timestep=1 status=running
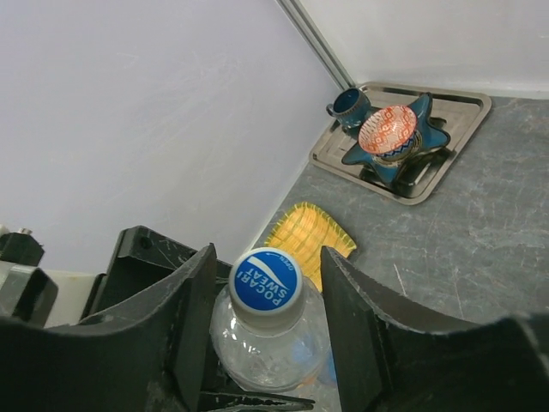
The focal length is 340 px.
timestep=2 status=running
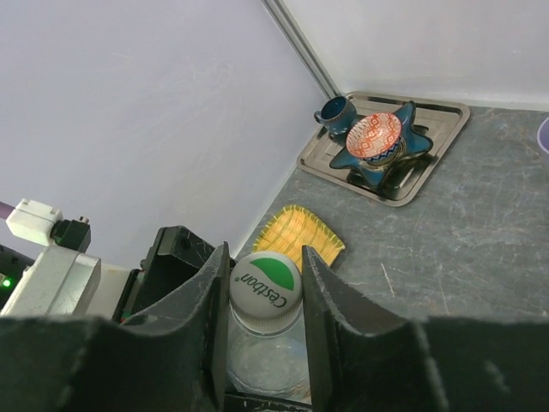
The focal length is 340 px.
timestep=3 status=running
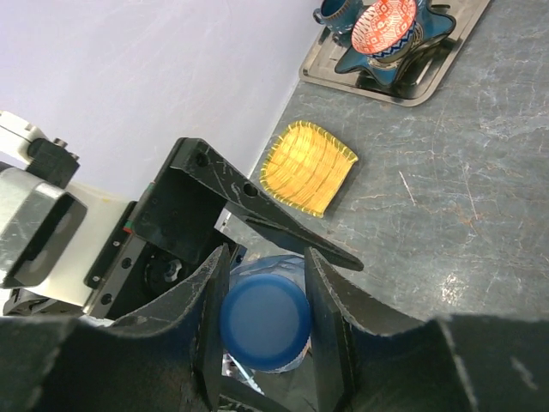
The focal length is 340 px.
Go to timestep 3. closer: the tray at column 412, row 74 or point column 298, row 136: the tray at column 412, row 74
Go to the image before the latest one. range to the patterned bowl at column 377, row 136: 70.5 cm
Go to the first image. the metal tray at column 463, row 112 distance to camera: 64.4 cm
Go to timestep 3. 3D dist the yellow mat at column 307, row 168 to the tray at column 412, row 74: 25.4 cm
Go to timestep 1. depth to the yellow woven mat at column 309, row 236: 73.5 cm
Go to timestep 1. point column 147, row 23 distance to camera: 63.1 cm
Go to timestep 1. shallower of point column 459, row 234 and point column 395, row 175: point column 459, row 234
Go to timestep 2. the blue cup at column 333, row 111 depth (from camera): 84.6 cm
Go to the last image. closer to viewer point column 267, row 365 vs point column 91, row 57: point column 267, row 365
